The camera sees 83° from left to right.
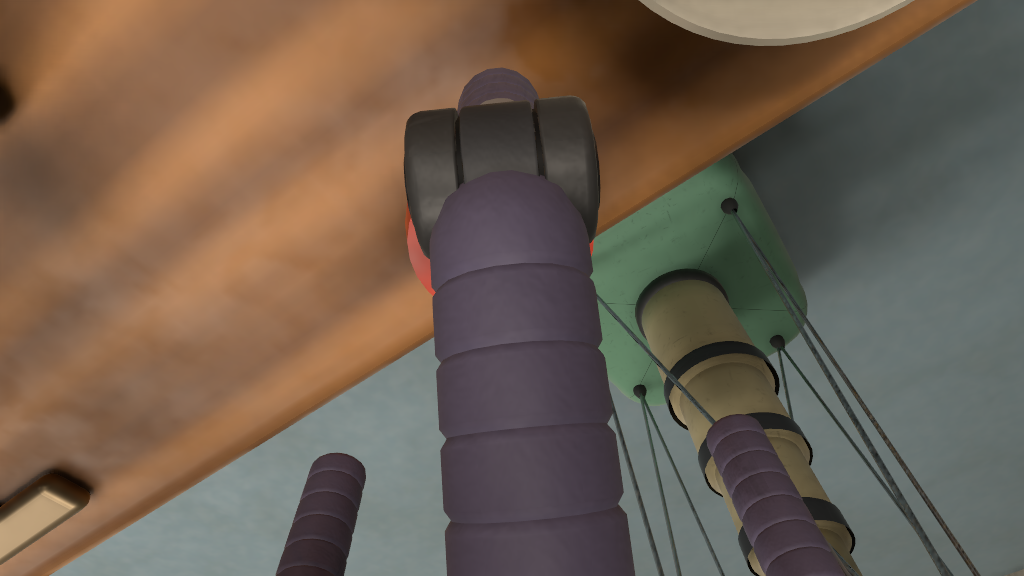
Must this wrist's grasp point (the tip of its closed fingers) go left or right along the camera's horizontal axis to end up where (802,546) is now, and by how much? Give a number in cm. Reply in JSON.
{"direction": "right", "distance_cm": 5.4}

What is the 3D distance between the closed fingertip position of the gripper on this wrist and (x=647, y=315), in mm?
962

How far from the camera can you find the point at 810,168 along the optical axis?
1.187 m

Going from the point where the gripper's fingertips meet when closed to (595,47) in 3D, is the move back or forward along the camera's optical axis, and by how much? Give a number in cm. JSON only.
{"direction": "forward", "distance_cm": 3.1}

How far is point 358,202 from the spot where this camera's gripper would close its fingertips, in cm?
8.7

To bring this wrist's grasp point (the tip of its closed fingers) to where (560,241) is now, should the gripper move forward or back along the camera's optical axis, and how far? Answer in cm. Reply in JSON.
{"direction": "back", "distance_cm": 8.7}

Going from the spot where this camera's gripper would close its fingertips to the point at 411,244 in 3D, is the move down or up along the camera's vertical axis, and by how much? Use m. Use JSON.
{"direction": "up", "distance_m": 0.030}

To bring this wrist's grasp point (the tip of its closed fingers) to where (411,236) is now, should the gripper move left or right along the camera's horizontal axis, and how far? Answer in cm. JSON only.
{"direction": "left", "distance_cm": 3.3}

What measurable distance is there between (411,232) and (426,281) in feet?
0.057

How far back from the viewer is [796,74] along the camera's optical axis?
16.9cm

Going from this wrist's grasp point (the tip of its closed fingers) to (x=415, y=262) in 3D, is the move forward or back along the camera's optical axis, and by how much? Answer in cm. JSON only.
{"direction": "forward", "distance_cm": 4.4}

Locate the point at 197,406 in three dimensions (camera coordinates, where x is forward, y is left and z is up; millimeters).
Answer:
(231, 126, -47)

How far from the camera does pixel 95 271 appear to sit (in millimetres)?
196

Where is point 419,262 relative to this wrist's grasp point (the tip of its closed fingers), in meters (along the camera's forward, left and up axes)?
(0.043, 0.031, 0.024)

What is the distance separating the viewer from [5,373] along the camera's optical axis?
0.715 feet

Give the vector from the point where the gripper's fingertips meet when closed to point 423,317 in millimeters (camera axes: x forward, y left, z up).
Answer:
(80, 35, 6)

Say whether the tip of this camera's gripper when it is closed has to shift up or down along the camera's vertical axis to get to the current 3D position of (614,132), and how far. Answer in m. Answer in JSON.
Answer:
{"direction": "up", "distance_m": 0.064}

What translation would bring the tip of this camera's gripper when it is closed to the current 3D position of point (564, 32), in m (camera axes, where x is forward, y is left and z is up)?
(0.029, -0.012, 0.088)
